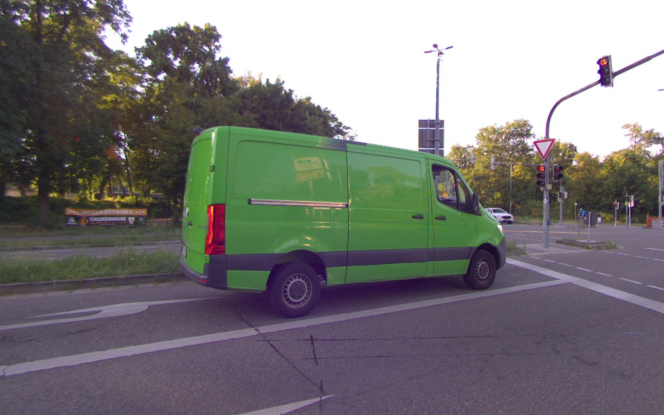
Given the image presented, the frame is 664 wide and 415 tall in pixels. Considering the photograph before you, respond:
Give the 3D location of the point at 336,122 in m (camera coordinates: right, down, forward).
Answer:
(0.74, -14.22, 66.11)

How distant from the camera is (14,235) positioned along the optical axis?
16.9 meters

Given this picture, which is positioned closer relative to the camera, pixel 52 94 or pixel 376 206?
pixel 376 206

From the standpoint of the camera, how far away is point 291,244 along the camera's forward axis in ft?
16.0

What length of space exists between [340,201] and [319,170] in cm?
51

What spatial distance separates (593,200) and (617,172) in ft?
17.4

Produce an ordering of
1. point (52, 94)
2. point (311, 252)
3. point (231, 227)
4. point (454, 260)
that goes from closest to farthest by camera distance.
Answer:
point (231, 227)
point (311, 252)
point (454, 260)
point (52, 94)

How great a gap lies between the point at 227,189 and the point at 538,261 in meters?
8.52

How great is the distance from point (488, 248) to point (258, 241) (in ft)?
15.2

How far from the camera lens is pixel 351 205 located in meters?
5.38

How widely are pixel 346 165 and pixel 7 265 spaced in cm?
566

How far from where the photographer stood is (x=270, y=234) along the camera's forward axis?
476 centimetres

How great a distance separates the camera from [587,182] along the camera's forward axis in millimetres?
62625

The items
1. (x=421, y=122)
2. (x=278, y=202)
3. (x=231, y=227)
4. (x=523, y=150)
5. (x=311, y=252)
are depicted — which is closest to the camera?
(x=231, y=227)

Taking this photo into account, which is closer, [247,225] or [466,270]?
[247,225]

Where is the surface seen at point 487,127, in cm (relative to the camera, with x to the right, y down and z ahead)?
(3163, -1558, 7684)

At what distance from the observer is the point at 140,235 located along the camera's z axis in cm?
1690

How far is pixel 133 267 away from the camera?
7.03 metres

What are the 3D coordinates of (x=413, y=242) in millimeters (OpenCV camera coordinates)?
(1279, 531, 5963)

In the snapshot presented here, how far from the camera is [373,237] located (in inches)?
218

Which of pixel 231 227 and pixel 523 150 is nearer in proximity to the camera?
pixel 231 227

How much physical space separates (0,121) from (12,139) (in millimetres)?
1776

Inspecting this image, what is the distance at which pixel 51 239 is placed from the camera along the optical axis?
14.8 metres
